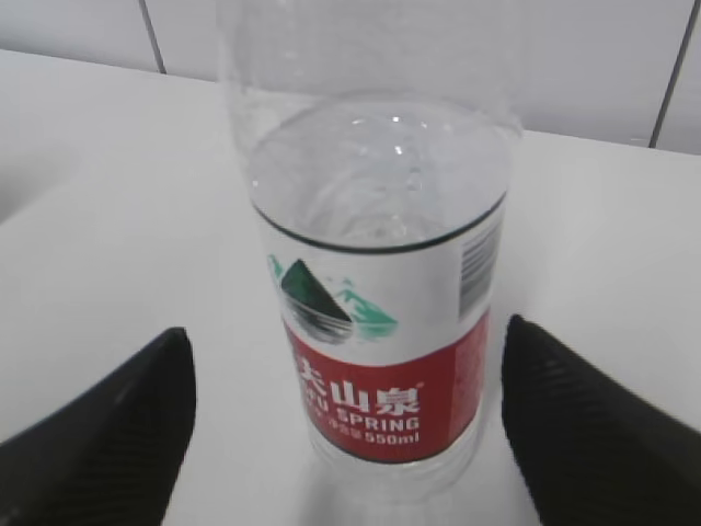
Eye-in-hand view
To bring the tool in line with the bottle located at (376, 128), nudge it right.
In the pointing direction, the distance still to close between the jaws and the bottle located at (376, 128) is 11.4 inches.
